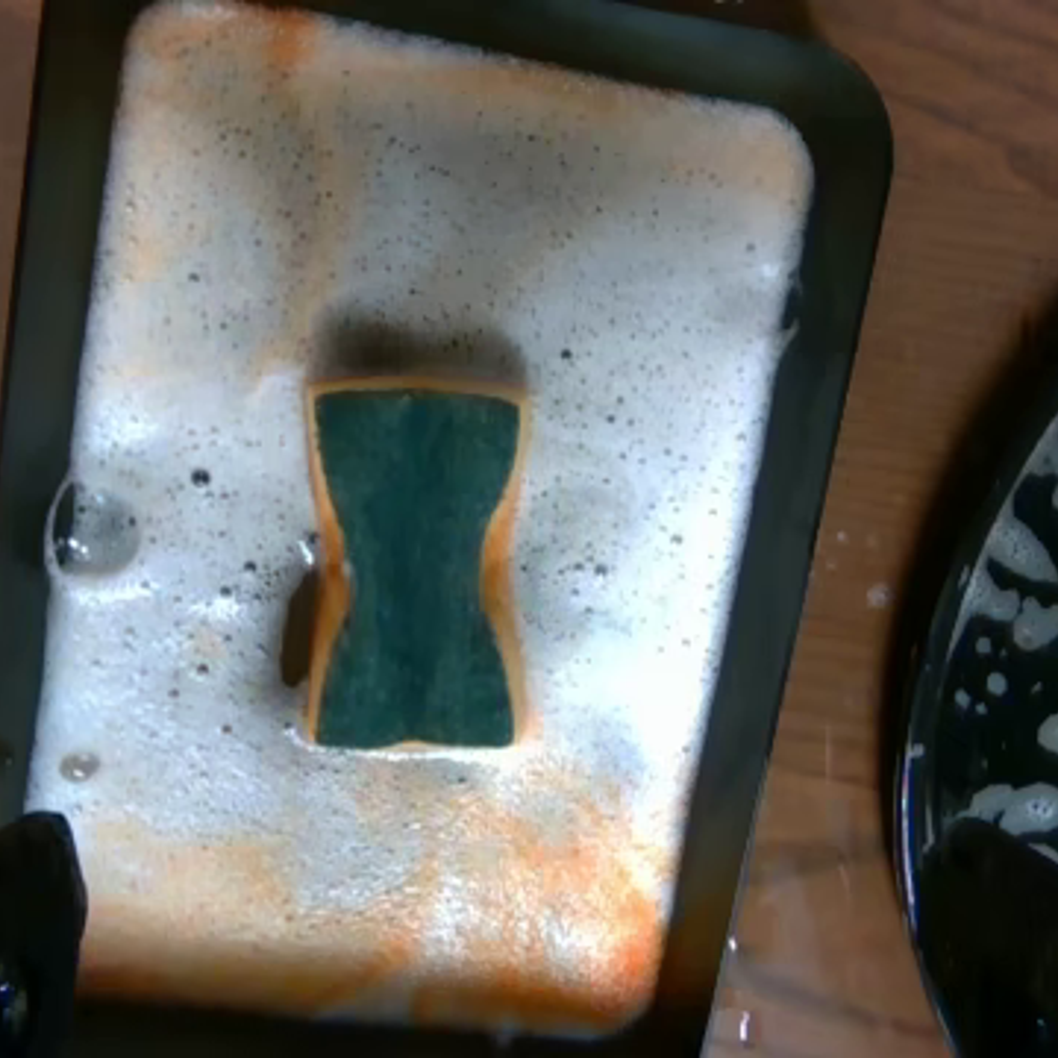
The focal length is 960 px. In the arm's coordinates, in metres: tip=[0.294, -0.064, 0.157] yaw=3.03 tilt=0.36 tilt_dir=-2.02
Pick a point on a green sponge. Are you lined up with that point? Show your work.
Green sponge: pixel (415, 436)
Spot straight below the gripper: (430, 608)
Error right in the picture: about -0.004 m
Error up in the picture: about 0.041 m
Picture right, in the arm's axes = (cos(yaw), sin(yaw)) = (cos(3.03), sin(3.03)) = (-0.994, 0.111)
Picture up, in the arm's axes = (-sin(yaw), cos(yaw)) = (-0.111, -0.994)
Move = error right * picture right + error up * picture up = -0.004 * (-0.994, 0.111) + 0.041 * (-0.111, -0.994) = (-0.001, -0.041) m
New position = tip + move = (0.294, -0.064) + (-0.001, -0.041) = (0.293, -0.105) m
Distance to move = sqrt((-0.001)^2 + (-0.041)^2) = 0.041 m
Lined up (within 0.02 m)? 0.041 >= 0.02, so no
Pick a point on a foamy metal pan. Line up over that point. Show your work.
Foamy metal pan: pixel (539, 195)
Spot straight below the gripper: (430, 608)
Error right in the picture: about 0.028 m
Error up in the picture: about 0.102 m
Picture right, in the arm's axes = (cos(yaw), sin(yaw)) = (cos(3.03), sin(3.03)) = (-0.994, 0.111)
Picture up, in the arm's axes = (-sin(yaw), cos(yaw)) = (-0.111, -0.994)
Move = error right * picture right + error up * picture up = 0.028 * (-0.994, 0.111) + 0.102 * (-0.111, -0.994) = (-0.039, -0.098) m
New position = tip + move = (0.294, -0.064) + (-0.039, -0.098) = (0.255, -0.162) m
Distance to move = sqrt((-0.039)^2 + (-0.098)^2) = 0.105 m
Lined up before moving (within 0.02 m)? 0.105 >= 0.02, so no
